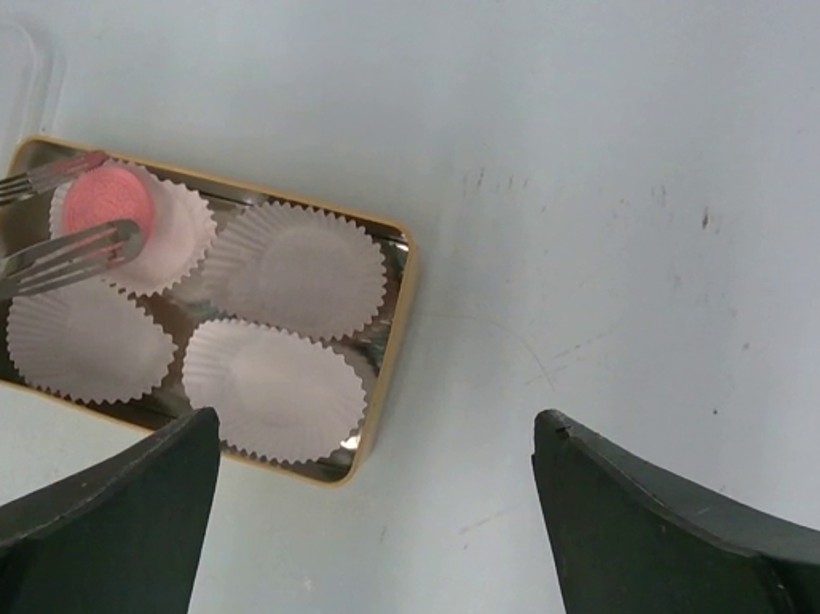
- Horizontal alignment with the tray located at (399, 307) requires moving which way, left or right?
- Right
- how much do we shift the wrist sideways to center the fingers on the paper cup
Answer in mm.
- 93 millimetres left
- From fingertips to the pink cookie, what's the distance, in mm?
- About 210 millimetres
- At what distance from the camera does the paper cup appear, in mm?
- About 290 millimetres
- Along the gripper's forward direction, how far do the fingertips have left to the tray, in mm?
- About 107 millimetres
